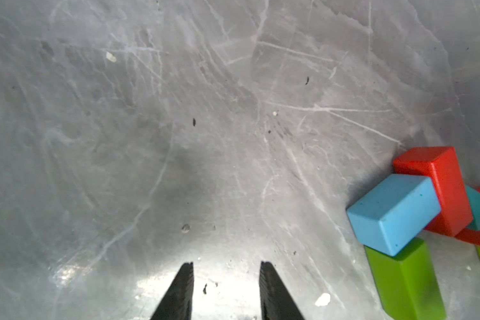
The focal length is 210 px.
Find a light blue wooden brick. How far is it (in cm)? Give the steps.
Location: (390, 215)
Edge pixels: (359, 241), (432, 183)
Size in the image = √((432 - 359)² + (241 - 183)²) = 93 px
Actual size ≈ 6.6 cm
Distance from the camera = focal length × actual size / size in the image = 210 × 6.6 / 93 = 14.9 cm
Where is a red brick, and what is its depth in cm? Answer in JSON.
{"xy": [432, 162], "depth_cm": 15.8}
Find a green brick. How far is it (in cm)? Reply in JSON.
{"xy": [405, 277], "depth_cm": 14.9}
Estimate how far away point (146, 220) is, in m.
0.127
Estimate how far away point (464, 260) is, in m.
0.211
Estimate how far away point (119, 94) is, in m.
0.124
